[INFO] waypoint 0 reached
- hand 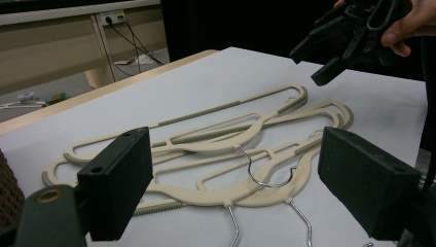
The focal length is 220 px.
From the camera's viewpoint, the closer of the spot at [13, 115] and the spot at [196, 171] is the spot at [196, 171].
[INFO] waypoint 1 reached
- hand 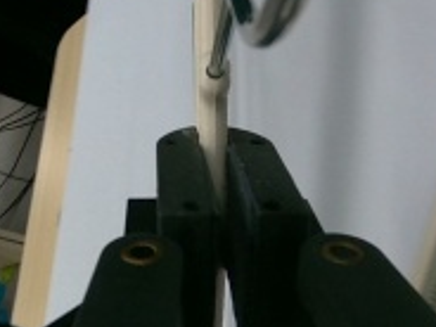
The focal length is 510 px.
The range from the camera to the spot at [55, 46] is 1309 mm.
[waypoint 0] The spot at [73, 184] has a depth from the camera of 258 mm.
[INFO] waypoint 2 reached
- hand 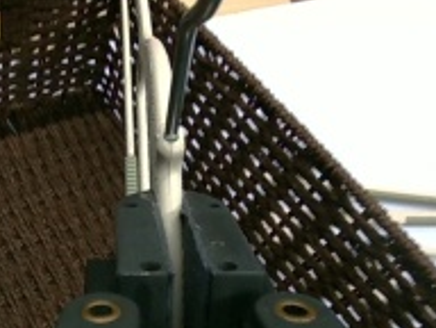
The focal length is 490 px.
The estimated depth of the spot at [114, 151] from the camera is 348 mm.
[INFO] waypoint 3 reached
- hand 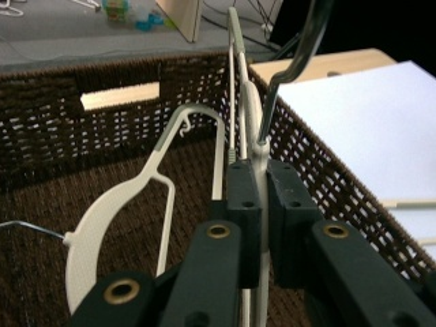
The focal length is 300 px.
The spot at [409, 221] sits 371 mm from the camera.
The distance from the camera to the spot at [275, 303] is 270 mm.
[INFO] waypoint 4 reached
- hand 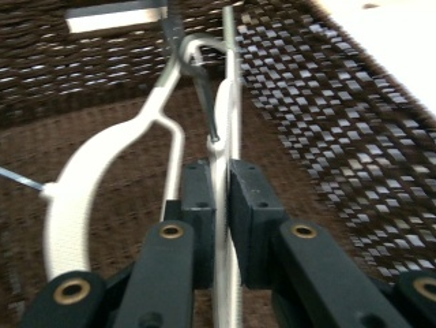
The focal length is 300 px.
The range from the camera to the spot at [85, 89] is 261 mm.
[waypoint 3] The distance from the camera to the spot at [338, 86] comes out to 555 mm.
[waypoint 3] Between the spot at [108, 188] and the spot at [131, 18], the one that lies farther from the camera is the spot at [131, 18].
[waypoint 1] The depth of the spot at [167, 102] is 360 mm.
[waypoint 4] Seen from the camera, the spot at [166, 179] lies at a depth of 244 mm.
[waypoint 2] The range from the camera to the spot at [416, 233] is 419 mm.
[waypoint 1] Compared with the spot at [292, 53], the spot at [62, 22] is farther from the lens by 999 mm.
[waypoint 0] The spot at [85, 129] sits 353 mm from the camera.
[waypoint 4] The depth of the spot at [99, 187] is 227 mm.
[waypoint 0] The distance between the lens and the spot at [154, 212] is 224 mm.
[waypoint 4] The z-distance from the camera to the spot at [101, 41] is 234 mm.
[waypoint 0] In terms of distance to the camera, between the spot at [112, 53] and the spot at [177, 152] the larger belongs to the spot at [112, 53].
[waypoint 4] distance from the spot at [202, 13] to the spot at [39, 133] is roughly 177 mm
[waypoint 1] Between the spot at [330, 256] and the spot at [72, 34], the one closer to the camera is the spot at [330, 256].
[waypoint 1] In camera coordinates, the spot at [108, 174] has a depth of 386 mm.
